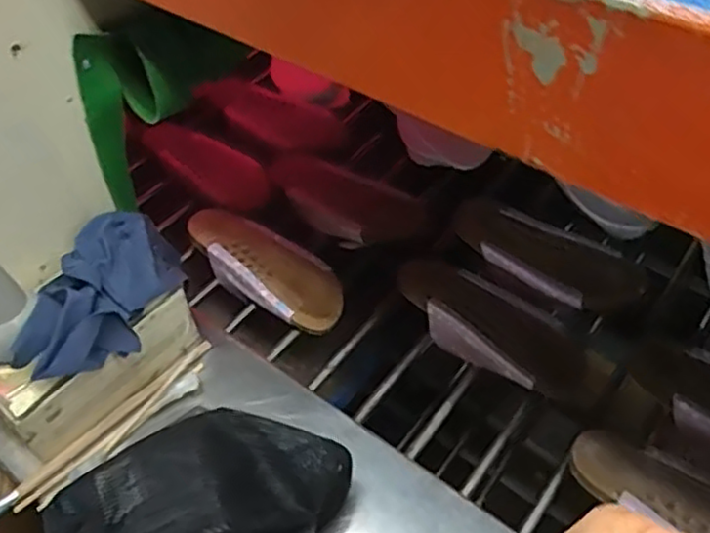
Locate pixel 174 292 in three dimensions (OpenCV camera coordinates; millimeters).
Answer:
(-181, 26, 681)

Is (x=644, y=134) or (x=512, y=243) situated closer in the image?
(x=644, y=134)

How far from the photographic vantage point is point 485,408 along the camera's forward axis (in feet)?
3.251

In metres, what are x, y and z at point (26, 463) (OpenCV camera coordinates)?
(-0.350, 0.209, 0.728)

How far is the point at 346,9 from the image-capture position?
0.694 metres

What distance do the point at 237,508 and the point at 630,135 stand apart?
40.7 cm

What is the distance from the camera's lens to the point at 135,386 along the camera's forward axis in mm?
696

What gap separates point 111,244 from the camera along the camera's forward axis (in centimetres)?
66.4

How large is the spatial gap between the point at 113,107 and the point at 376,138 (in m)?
0.492

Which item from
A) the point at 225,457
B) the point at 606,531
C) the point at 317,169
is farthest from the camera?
the point at 317,169

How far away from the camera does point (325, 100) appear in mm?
1040

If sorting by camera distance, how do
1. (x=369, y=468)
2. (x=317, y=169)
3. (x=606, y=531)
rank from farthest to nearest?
1. (x=317, y=169)
2. (x=369, y=468)
3. (x=606, y=531)

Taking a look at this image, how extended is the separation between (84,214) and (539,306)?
51.2cm

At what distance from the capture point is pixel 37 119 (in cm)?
60.3

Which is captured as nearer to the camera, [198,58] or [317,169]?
[198,58]

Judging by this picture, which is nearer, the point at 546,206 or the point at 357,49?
the point at 357,49

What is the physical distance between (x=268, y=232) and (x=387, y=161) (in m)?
0.244

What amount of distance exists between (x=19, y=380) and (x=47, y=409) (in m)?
0.039

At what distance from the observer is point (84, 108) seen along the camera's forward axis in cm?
63.8

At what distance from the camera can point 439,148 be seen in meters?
0.956

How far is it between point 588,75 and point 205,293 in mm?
634

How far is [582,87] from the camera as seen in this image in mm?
308

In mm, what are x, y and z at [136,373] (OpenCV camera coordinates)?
(-222, 108, 690)
